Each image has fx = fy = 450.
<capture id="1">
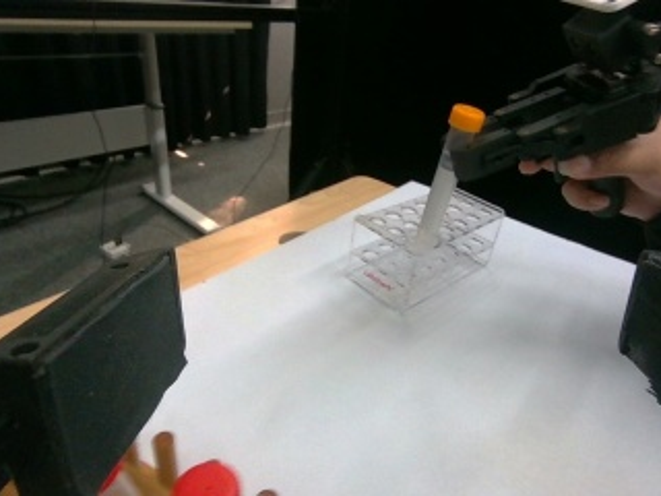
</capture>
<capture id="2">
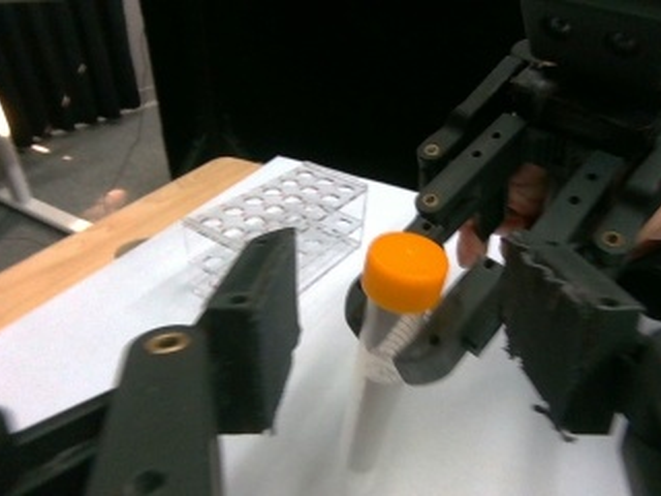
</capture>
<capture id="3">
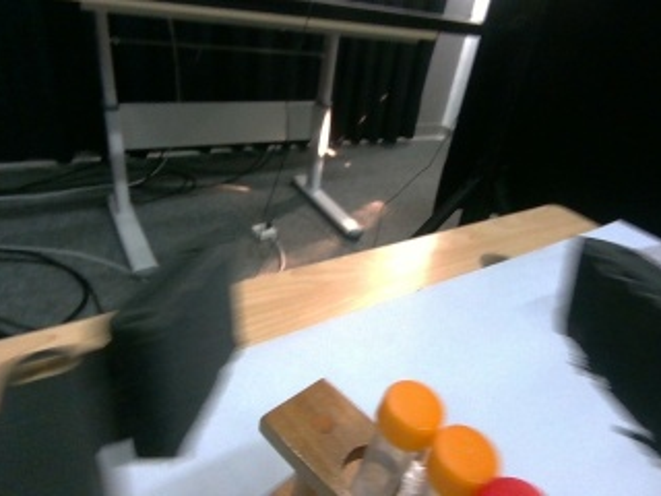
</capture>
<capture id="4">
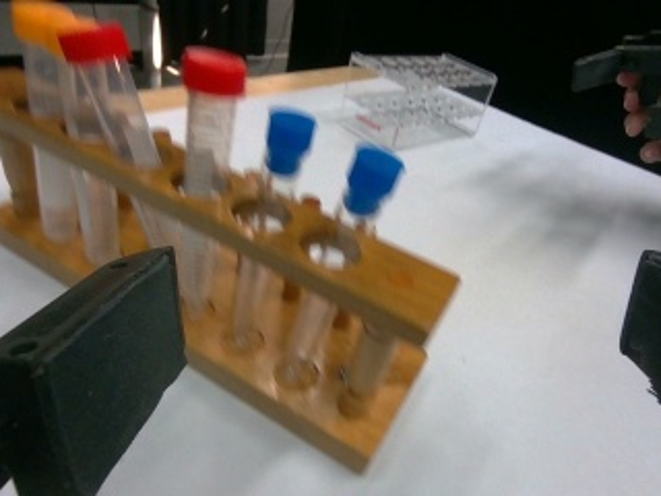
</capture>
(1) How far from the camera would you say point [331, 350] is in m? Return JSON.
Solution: {"answer_m": 0.21}
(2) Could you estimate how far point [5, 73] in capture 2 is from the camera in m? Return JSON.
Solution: {"answer_m": 1.92}
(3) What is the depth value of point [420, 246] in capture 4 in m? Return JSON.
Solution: {"answer_m": 0.33}
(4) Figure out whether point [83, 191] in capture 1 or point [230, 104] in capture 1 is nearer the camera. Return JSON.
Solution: {"answer": "point [83, 191] in capture 1"}
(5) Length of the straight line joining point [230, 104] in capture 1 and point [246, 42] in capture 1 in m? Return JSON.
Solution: {"answer_m": 0.34}
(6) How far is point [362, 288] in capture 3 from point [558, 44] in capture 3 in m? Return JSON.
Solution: {"answer_m": 1.22}
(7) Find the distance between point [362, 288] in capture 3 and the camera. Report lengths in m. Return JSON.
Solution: {"answer_m": 0.44}
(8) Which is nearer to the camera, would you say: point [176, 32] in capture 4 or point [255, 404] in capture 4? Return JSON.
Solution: {"answer": "point [255, 404] in capture 4"}
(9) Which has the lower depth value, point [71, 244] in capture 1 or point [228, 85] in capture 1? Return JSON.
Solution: {"answer": "point [71, 244] in capture 1"}
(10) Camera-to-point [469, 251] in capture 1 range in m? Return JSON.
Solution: {"answer_m": 0.53}
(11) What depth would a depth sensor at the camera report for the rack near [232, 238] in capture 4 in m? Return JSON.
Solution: {"answer_m": 0.16}
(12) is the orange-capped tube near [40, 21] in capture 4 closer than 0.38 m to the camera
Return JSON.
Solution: {"answer": true}
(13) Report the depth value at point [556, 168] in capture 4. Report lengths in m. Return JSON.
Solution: {"answer_m": 0.50}
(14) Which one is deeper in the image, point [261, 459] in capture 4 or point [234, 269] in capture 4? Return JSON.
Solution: {"answer": "point [234, 269] in capture 4"}
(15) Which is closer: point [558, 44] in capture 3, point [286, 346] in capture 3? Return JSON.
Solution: {"answer": "point [286, 346] in capture 3"}
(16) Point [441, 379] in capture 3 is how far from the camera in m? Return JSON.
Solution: {"answer_m": 0.33}
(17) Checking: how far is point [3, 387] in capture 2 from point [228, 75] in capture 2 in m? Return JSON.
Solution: {"answer_m": 1.28}
